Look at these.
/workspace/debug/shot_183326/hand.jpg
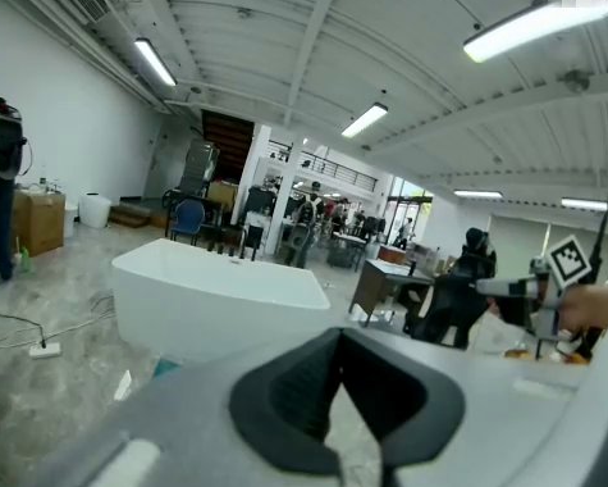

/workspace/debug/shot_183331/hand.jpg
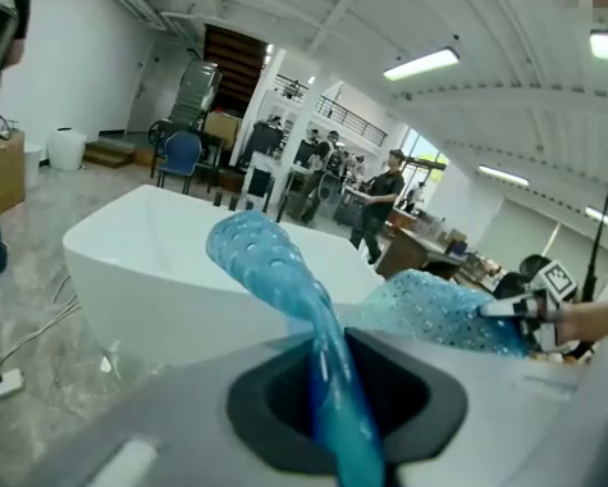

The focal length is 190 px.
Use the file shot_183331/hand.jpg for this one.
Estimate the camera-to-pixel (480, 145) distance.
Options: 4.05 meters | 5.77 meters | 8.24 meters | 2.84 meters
2.84 meters

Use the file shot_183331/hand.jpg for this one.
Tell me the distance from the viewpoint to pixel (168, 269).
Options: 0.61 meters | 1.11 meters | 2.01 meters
0.61 meters

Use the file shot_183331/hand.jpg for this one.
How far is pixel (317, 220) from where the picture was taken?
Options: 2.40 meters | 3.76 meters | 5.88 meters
3.76 meters

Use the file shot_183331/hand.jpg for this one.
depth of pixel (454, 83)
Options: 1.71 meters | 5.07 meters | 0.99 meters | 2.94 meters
1.71 meters

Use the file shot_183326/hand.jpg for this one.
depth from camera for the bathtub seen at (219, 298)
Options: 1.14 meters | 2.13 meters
1.14 meters

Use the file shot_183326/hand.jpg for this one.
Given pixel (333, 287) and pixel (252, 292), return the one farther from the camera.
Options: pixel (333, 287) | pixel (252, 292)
pixel (333, 287)

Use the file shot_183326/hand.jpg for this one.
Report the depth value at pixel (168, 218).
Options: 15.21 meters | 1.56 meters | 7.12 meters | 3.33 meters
3.33 meters

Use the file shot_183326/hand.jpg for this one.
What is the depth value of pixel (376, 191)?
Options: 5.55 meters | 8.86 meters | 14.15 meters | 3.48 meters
5.55 meters

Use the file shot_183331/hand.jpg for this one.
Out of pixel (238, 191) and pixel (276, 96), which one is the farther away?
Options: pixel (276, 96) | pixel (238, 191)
pixel (276, 96)

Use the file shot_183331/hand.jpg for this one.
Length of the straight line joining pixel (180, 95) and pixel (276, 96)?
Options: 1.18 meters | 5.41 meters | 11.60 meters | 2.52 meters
2.52 meters

